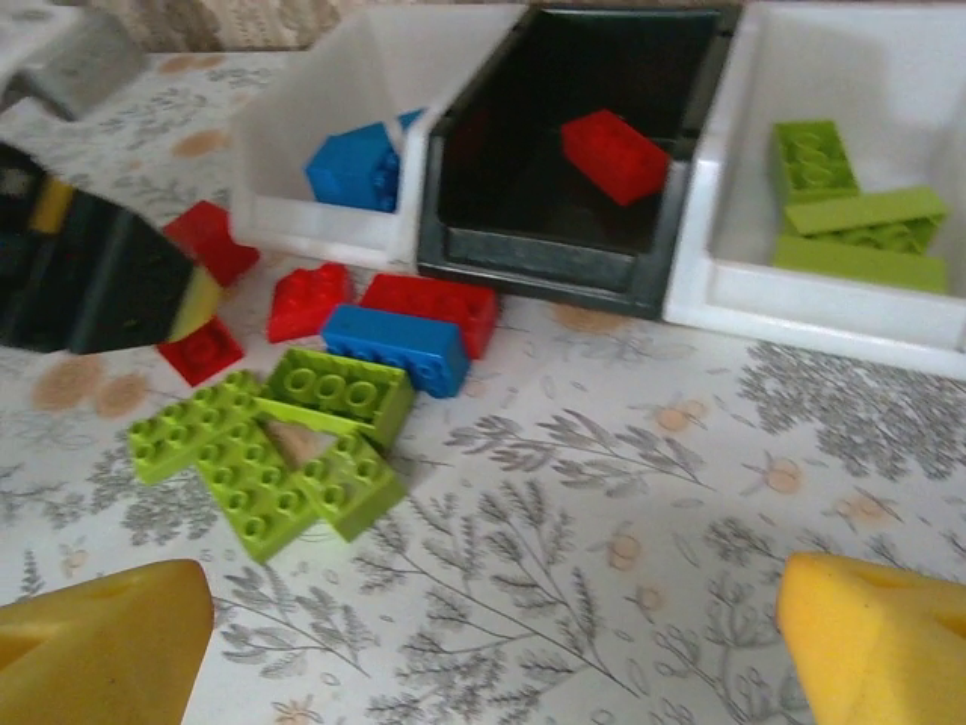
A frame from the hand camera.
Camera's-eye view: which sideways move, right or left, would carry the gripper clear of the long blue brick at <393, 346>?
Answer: Right.
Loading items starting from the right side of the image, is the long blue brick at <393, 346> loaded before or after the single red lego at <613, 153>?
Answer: After.
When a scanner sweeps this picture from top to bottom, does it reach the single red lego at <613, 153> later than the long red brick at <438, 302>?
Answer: No.
